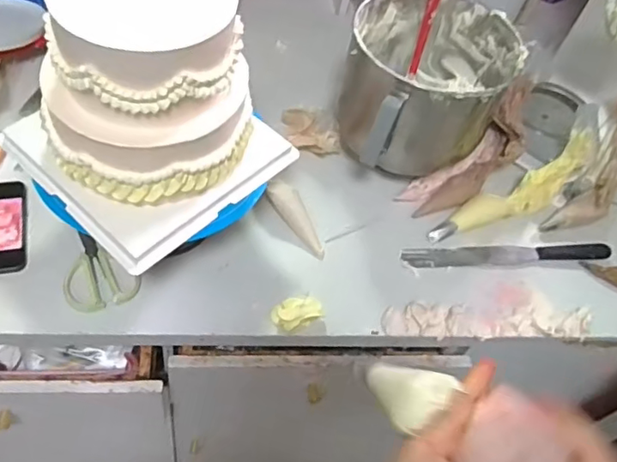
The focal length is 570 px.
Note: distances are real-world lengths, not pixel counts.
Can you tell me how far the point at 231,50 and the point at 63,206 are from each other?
0.261m

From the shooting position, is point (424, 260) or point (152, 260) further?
point (424, 260)

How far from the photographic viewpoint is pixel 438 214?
0.882 m

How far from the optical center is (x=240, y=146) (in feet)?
2.100

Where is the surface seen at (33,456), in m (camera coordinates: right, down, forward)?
(-0.686, 0.563, 1.336)

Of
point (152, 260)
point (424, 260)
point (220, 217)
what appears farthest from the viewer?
point (424, 260)

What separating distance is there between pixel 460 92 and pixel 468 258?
246 mm

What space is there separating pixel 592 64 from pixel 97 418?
51.74 inches

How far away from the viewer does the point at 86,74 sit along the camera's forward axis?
505 mm

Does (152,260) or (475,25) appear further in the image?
(475,25)

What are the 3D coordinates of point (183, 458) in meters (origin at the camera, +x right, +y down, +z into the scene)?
(-0.300, 0.544, 1.322)

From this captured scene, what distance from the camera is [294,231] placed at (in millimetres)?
801

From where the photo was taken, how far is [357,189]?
2.945 ft

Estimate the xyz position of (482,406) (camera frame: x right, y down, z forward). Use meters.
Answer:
(0.113, 0.115, 0.386)

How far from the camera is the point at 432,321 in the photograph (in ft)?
2.487

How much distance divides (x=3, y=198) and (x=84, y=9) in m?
0.376

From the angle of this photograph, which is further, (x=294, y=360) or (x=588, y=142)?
(x=588, y=142)

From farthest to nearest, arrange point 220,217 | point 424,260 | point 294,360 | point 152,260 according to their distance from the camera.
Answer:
point 424,260 > point 294,360 > point 220,217 > point 152,260

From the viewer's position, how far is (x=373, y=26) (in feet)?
2.826

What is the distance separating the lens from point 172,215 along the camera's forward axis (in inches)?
25.07

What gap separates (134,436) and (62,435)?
181mm

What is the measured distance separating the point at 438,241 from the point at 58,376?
0.559m

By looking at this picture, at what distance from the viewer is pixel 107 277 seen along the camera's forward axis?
2.352 ft
